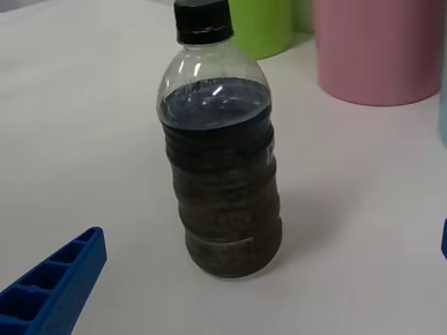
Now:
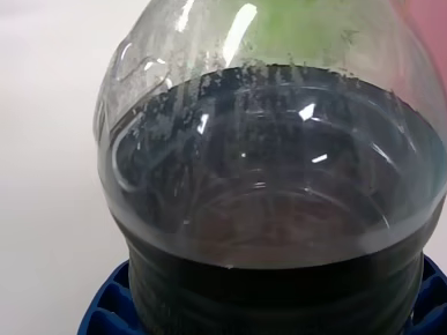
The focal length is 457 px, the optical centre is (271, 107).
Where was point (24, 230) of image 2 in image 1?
[91, 189]
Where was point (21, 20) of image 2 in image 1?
[38, 66]
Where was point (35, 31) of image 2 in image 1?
[52, 73]
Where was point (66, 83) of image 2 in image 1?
[89, 104]
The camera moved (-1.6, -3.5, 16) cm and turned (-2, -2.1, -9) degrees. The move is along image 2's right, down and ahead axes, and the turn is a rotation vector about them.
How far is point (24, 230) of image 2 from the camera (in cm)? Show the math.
Same point in image 1: (91, 189)
Lens distortion: small
Corrected for the turn = (91, 189) rotated by (2, 2.1, 9) degrees = (102, 144)
Parallax in y = 144 - 230 = -86 px
Pixels from centre = 144 - 107 = 37 px
Depth = (focal length * move down - pixels from centre * move ahead) / parallax = (457 * (-3.5) - 37 * 16) / (-86) = (-1599.5 - 592) / (-86) = -2191.5 / (-86) = 25.5 cm
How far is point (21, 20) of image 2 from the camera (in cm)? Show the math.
Same point in image 1: (38, 66)
Lens distortion: small
Corrected for the turn = (38, 66) rotated by (2, 2.1, 9) degrees = (68, 17)
Parallax in x = 68 - 21 = 47 px
Pixels from centre = 68 - 271 = -203 px
Depth = (focal length * move right - pixels from centre * move ahead) / parallax = (457 * (-1.6) - (-203) * 16) / 47 = (-731.2 - (-3248)) / 47 = 2516.8 / 47 = 53.5 cm
